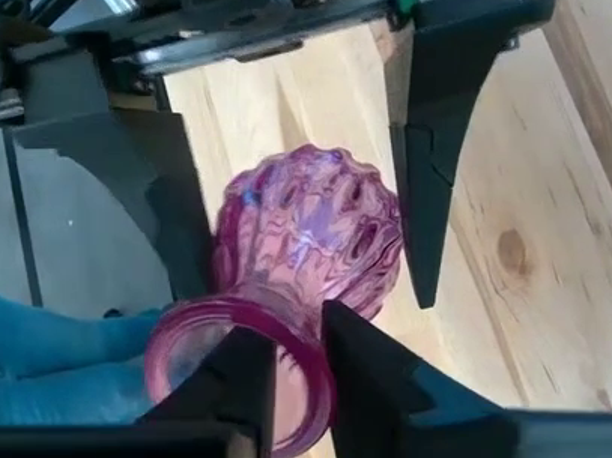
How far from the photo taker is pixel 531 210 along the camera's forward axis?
13.66 inches

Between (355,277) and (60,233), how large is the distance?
78.17 inches

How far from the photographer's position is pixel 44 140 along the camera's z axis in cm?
11.8

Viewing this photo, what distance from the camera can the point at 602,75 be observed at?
0.332 m

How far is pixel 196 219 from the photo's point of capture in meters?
0.145

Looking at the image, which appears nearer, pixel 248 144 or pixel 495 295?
pixel 495 295

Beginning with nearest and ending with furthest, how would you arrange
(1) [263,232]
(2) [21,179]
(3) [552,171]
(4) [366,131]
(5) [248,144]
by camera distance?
1. (1) [263,232]
2. (3) [552,171]
3. (4) [366,131]
4. (5) [248,144]
5. (2) [21,179]

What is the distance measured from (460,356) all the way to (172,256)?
28.2cm

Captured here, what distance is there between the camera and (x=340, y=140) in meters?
0.412

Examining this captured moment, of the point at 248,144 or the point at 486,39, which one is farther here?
the point at 248,144

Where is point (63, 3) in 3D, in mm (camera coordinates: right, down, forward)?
(-303, -283, 586)

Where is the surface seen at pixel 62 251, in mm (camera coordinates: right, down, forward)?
(-967, 89, 1846)

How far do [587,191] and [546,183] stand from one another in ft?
0.076

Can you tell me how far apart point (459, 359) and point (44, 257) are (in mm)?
1941

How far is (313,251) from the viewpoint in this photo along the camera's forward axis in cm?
13.3

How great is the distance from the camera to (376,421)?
69mm

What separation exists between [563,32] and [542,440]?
1.215 ft

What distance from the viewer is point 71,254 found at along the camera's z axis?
5.972 ft

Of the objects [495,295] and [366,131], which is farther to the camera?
[366,131]

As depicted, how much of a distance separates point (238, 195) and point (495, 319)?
0.882 ft

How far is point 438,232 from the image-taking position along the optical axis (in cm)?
13.6

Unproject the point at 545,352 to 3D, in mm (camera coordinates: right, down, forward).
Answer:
(156, 82, 339)

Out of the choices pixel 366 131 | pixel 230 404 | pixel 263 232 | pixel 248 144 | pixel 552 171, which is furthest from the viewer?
pixel 248 144
